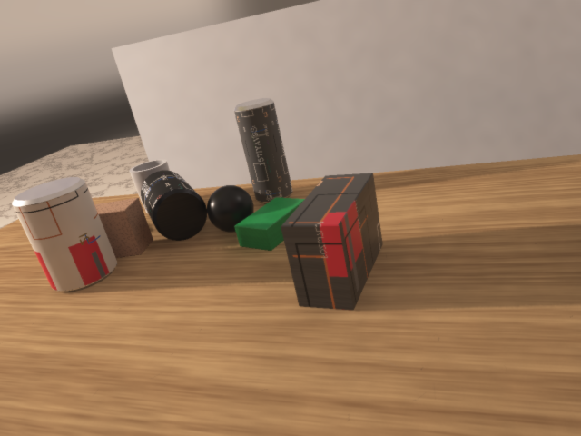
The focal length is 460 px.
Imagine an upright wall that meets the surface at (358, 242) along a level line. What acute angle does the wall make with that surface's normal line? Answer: about 90°
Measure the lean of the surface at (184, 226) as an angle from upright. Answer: about 0°
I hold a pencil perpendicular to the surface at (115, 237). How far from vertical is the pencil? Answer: about 90°
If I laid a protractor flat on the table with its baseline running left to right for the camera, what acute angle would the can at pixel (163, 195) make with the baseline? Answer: about 65°
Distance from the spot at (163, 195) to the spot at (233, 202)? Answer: about 3.4 in
